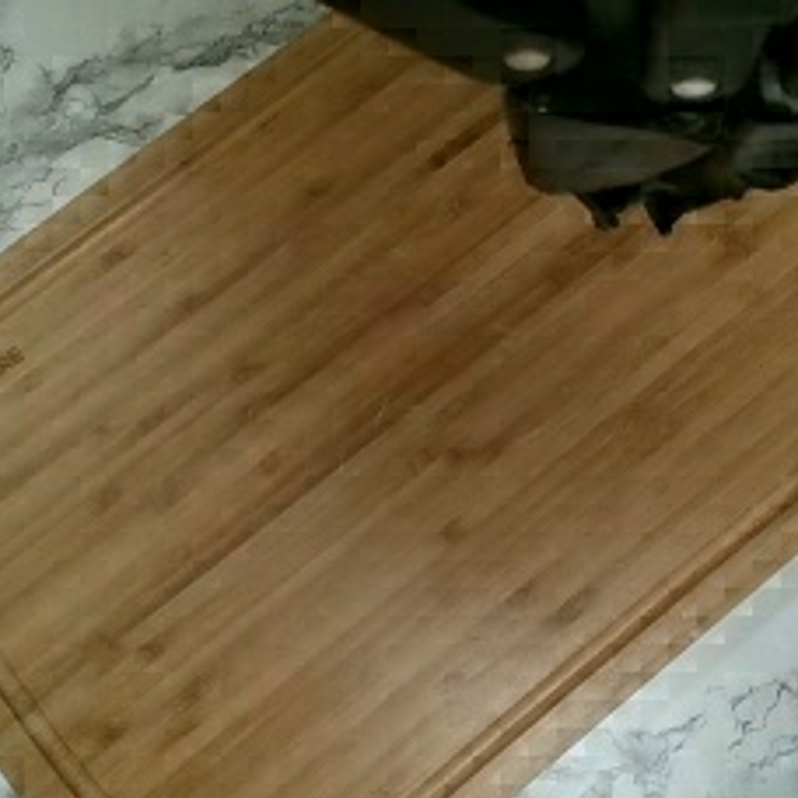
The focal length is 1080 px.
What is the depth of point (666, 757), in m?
0.411
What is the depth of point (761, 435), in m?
0.417
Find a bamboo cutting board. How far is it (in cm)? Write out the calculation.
Location: (390, 474)
Endpoints: (193, 114), (627, 694)
Apparent size = √((627 − 193)² + (694 − 114)²) = 724 px
Physical size ≈ 29.4 cm
Distance = focal length × physical size / apparent size = 1080 × 29.4 / 724 = 43.9 cm
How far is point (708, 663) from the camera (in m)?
0.416
